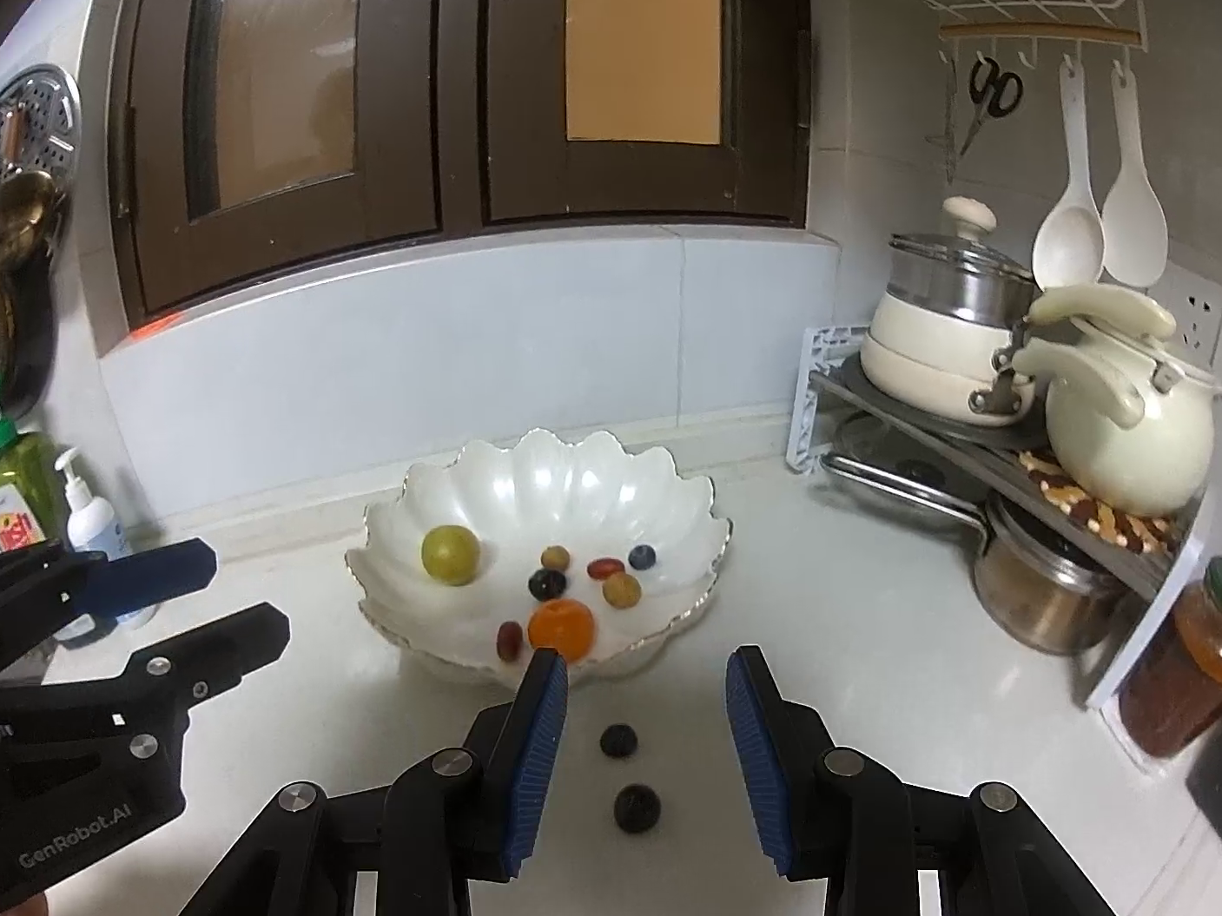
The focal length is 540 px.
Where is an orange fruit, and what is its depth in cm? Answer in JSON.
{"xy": [563, 623], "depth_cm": 34.0}
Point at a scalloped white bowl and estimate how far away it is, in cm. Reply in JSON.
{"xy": [592, 497], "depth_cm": 48.9}
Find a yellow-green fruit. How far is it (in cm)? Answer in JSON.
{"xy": [447, 549], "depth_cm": 39.3}
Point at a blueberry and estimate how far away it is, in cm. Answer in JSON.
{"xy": [636, 803], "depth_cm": 25.7}
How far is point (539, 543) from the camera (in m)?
0.464
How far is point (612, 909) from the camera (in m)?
0.223
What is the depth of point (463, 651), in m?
0.353
